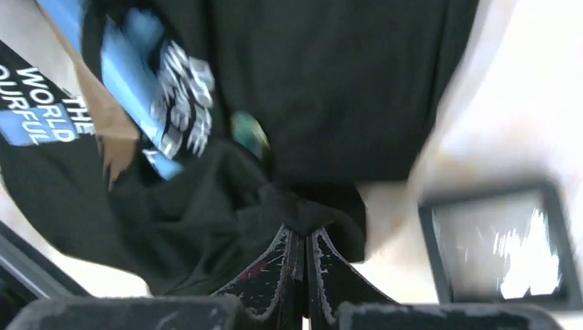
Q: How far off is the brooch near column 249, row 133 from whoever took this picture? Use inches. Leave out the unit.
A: 9.7
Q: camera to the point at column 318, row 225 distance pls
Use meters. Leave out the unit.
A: 0.135
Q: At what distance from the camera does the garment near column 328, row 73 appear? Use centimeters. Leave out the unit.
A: 21.8
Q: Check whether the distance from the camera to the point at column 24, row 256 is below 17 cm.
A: no
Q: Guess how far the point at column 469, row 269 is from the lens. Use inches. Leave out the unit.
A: 8.0
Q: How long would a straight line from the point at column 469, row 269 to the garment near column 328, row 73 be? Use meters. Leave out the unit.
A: 0.143
